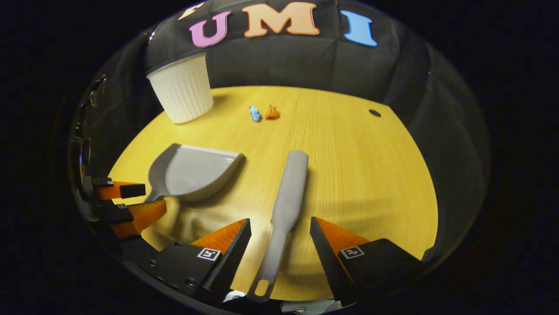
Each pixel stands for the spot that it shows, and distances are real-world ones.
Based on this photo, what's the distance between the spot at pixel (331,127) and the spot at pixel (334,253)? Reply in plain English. The spot at pixel (331,127) and the spot at pixel (334,253) are 35.3 cm apart.
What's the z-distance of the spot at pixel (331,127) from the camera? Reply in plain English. From the lens, the spot at pixel (331,127) is about 35.8 cm away.
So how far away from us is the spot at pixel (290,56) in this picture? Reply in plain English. The estimated depth of the spot at pixel (290,56) from the camera is 48.8 cm.
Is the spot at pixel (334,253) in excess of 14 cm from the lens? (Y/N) N.
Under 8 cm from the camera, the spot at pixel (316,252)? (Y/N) N.
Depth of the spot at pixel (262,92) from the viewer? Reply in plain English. The spot at pixel (262,92) lies at roughly 53.5 cm from the camera.
